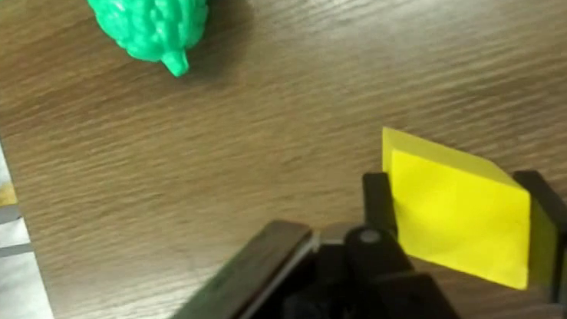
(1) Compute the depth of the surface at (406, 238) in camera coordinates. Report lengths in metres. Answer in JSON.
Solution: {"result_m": 0.159}
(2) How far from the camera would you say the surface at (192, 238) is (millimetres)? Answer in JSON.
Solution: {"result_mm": 251}
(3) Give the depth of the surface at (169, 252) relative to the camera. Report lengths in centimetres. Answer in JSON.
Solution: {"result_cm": 25.7}
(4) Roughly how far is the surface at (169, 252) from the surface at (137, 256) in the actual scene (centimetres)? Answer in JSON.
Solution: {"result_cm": 1.7}
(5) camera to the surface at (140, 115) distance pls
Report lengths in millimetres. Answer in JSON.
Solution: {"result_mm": 253}
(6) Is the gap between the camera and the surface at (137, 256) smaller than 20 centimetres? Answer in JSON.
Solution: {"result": false}
